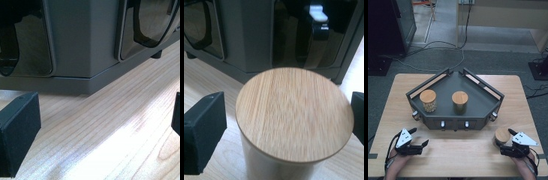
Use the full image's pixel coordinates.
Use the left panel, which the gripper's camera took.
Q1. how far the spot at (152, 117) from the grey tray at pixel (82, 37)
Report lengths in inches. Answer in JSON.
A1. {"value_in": 3.8}

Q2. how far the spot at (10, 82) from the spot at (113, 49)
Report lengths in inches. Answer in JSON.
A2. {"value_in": 4.0}

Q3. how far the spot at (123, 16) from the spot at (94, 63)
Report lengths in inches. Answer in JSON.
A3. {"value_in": 1.6}

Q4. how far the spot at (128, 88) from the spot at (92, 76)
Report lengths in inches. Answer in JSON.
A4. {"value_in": 2.3}

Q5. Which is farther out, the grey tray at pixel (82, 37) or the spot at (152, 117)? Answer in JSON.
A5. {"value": "spot at (152, 117)"}

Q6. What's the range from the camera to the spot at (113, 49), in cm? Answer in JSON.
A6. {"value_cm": 14.3}

